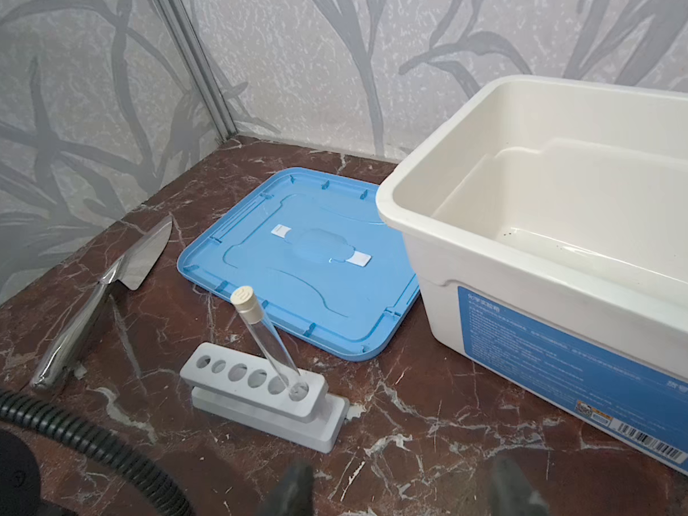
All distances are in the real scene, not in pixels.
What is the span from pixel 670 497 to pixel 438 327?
8.21 inches

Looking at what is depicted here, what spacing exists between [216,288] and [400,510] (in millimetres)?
332

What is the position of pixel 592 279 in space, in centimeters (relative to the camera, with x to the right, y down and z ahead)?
(13.5, 1.1, 19.1)

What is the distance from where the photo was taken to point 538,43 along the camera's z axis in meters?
0.439

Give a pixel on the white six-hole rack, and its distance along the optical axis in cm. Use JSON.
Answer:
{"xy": [255, 385], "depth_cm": 36.2}

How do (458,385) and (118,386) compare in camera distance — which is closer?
(458,385)

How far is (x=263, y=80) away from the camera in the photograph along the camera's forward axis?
0.758m

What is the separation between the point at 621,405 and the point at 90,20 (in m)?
0.871

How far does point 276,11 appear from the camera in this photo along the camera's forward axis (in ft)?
2.099

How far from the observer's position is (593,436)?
0.290 m

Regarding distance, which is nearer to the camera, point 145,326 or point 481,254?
point 481,254

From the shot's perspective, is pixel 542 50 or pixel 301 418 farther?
pixel 542 50

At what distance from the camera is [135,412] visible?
42.8 cm

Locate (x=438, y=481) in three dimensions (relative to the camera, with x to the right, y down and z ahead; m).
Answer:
(0.077, 0.169, 0.303)

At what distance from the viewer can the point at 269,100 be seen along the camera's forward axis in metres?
0.787

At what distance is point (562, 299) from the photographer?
0.213 meters

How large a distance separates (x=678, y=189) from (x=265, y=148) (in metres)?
0.665

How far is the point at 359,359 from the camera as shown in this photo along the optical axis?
0.390 meters
